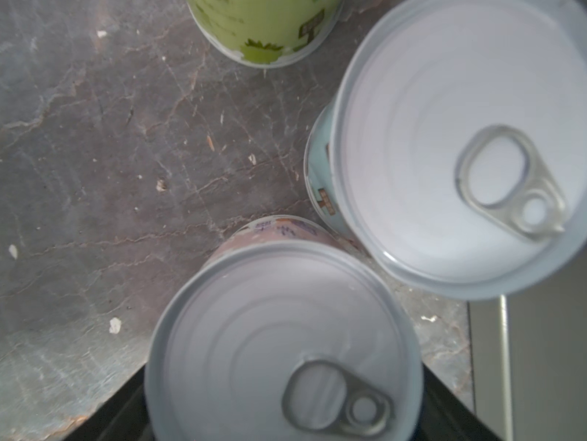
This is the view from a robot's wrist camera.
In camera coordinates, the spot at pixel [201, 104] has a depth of 114 millimetres.
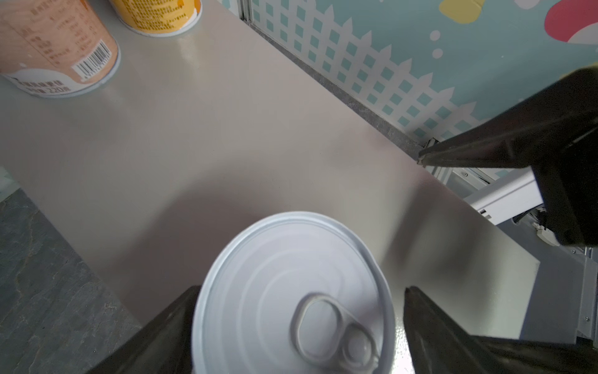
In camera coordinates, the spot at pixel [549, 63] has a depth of 382 millimetres.
